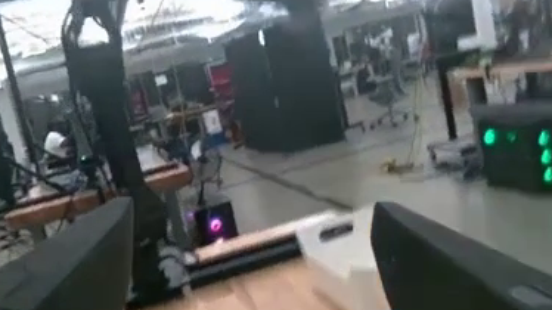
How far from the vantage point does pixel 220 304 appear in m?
0.70

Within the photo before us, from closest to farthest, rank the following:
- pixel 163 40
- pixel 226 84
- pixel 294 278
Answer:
pixel 294 278, pixel 163 40, pixel 226 84

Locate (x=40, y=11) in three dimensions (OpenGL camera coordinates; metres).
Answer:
(-2.362, 1.448, -4.458)

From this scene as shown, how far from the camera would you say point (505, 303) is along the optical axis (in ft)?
0.23

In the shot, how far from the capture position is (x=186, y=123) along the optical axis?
5.02m

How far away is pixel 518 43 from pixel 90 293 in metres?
4.46

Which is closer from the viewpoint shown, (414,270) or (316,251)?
(414,270)

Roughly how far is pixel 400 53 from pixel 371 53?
0.982 ft

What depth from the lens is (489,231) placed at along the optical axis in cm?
292.7

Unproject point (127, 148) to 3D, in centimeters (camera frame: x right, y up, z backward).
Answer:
(-23.6, 1.1, -72.9)

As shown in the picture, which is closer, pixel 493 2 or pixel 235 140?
pixel 493 2

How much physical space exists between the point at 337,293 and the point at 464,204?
10.054ft

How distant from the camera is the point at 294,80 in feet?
17.54

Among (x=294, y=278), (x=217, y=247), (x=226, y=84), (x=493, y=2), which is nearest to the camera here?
(x=294, y=278)

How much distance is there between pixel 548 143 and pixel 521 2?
1.39 meters

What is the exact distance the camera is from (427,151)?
186.97 inches

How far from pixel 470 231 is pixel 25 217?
2.45 m

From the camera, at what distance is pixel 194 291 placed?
2.511 ft

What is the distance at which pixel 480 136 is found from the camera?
3.71 meters

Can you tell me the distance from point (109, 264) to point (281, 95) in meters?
5.33

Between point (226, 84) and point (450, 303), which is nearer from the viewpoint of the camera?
point (450, 303)

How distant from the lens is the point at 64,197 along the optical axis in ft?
6.10

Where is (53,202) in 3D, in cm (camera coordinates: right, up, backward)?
(-89.0, -19.3, -180.2)
